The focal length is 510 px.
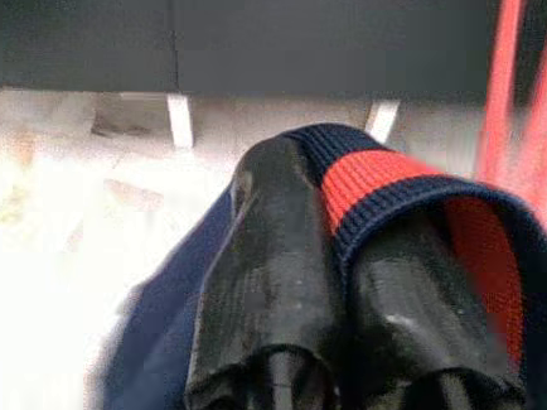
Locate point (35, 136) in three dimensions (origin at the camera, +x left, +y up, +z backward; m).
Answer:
(0.497, 0.143, -1.040)

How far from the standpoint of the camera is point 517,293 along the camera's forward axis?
0.073m

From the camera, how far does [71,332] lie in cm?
81.9

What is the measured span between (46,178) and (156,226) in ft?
0.834

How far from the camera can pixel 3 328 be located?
2.679 feet

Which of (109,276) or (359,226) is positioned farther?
(109,276)

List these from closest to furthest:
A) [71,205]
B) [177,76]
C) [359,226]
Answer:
[359,226] → [177,76] → [71,205]

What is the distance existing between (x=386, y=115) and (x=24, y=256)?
71.3 centimetres

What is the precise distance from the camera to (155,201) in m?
0.967

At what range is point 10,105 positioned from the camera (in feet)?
3.559

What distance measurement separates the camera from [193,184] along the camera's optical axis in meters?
0.994

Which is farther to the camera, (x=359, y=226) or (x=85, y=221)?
(x=85, y=221)

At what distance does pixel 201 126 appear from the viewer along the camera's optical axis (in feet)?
3.533

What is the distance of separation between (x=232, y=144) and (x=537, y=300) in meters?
0.998

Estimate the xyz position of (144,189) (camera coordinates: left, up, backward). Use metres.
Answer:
(0.250, 0.030, -0.980)

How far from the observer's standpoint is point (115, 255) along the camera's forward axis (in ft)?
2.956

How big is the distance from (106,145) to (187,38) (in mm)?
394

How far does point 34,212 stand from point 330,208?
0.985 metres

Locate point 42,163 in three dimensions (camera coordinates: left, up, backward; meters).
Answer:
(0.465, 0.084, -1.002)

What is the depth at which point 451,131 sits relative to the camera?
1100mm

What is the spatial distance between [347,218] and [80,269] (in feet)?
2.943

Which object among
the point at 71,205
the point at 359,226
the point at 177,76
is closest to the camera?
the point at 359,226
